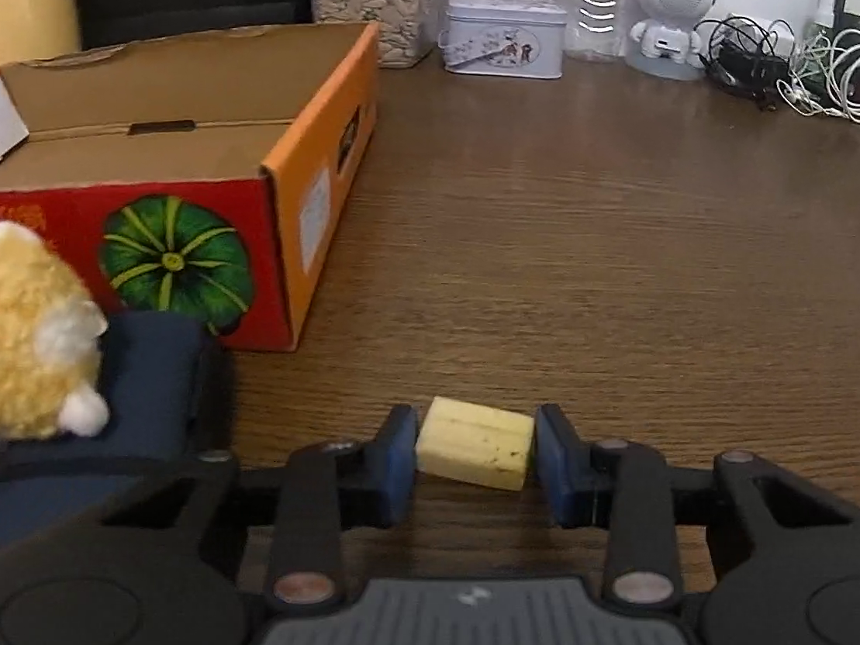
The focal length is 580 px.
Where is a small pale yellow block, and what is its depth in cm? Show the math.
Pixel: (481, 446)
Edge pixels: (466, 481), (482, 406)
Apparent span = √((482 - 466)² + (481 - 406)²) = 77 px
Real span ≈ 2.1 cm
Depth = focal length · real span / apparent span = 580 · 2.1 / 77 = 15.8 cm
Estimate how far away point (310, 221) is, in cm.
20.9
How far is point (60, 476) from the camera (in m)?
0.112
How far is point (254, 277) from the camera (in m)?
0.174
